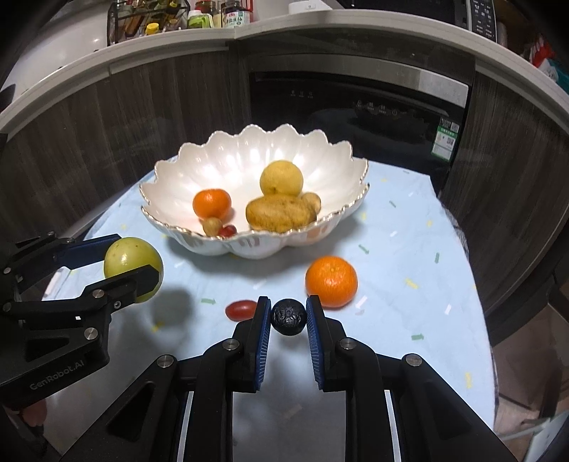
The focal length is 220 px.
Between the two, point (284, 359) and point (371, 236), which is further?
point (371, 236)

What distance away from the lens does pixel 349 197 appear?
23.0 cm

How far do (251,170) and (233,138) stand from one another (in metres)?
0.07

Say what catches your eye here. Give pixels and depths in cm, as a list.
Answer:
- red cherry tomato [241, 309]: 17.3 cm
- loose mandarin [331, 281]: 17.0 cm
- small dark wrinkled round fruit [289, 317]: 11.2 cm
- bowl [170, 177]: 27.2 cm

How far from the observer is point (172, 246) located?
0.780 ft

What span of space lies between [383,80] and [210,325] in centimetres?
50.6

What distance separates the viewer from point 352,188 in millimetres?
242

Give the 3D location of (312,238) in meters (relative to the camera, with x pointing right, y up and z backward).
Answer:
(0.021, 0.005, -0.190)

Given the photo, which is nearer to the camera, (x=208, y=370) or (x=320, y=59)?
(x=208, y=370)

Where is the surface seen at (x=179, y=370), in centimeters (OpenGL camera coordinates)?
(-3.9, -4.5, -6.2)

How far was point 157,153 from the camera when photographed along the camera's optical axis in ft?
1.58

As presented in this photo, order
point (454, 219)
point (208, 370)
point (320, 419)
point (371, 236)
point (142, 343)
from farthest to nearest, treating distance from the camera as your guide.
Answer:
point (454, 219) → point (371, 236) → point (142, 343) → point (320, 419) → point (208, 370)

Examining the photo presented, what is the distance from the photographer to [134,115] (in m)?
0.37

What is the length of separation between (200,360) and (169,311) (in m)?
0.14

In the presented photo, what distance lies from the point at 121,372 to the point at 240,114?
2.414 feet

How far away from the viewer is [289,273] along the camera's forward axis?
0.21 meters

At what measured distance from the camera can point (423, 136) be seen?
346mm

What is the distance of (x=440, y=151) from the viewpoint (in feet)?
1.10
